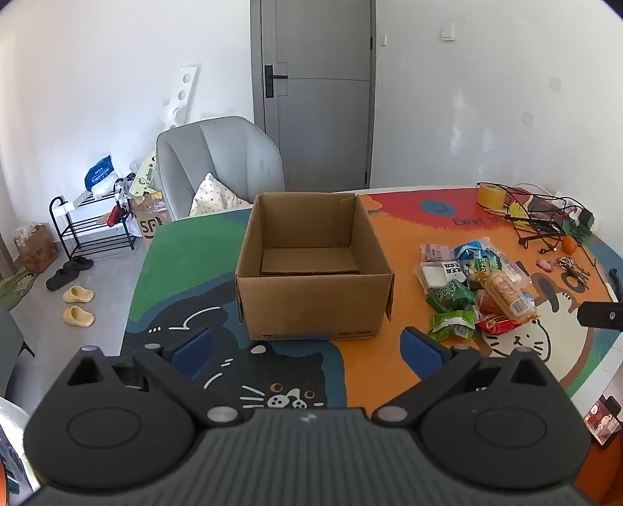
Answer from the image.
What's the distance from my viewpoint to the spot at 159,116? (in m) The depth is 1.54 m.
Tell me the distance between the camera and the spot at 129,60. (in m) 1.26 m, roughly.
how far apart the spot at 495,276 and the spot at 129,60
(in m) approx 2.13 m
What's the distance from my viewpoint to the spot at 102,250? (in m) Maybe 1.79 m.
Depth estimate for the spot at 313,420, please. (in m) Depth: 0.06 m.
